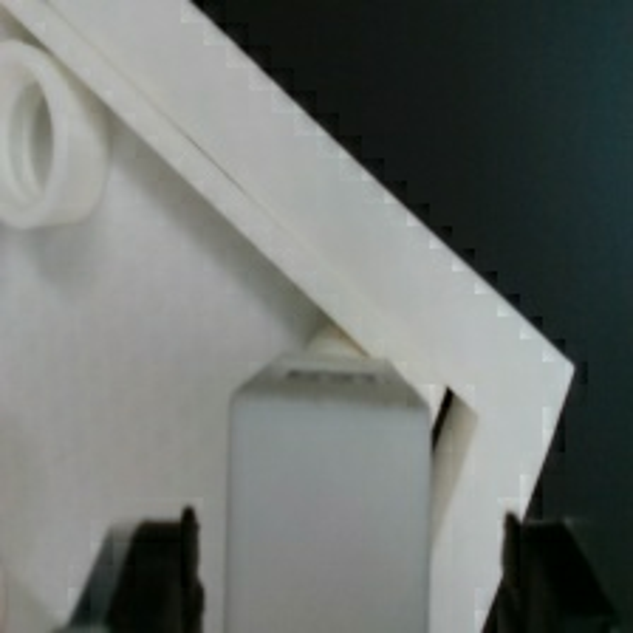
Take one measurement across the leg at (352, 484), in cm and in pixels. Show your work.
Real span ≈ 2.9 cm
Opposite edges: (230, 484), (428, 484)
Apparent span = 428 - 230 = 198 px
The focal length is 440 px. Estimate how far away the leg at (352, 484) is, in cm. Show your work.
Depth = focal length * real span / apparent span = 440 * 2.9 / 198 = 6.4 cm
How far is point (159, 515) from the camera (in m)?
0.171
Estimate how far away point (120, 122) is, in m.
0.160
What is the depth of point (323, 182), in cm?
13.1
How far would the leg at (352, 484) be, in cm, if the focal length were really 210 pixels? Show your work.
Depth = focal length * real span / apparent span = 210 * 2.9 / 198 = 3.1 cm
